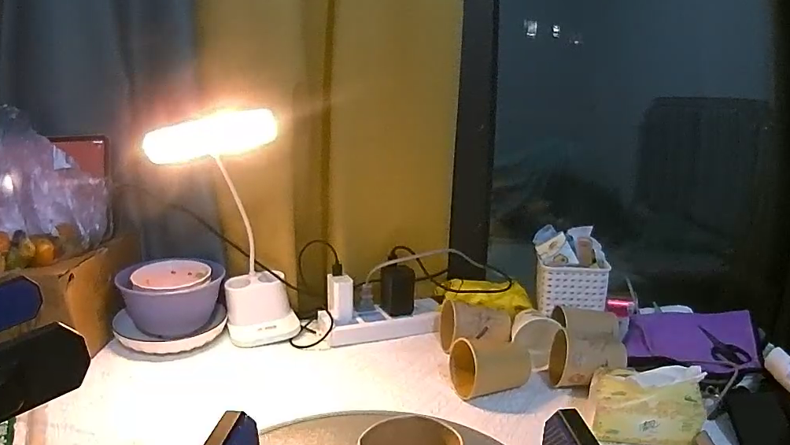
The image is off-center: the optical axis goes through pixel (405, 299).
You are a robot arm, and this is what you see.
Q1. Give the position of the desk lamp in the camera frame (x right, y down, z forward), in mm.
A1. (-203, 40, 685)

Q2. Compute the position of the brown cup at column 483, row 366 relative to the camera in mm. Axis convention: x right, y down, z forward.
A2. (90, 84, 516)

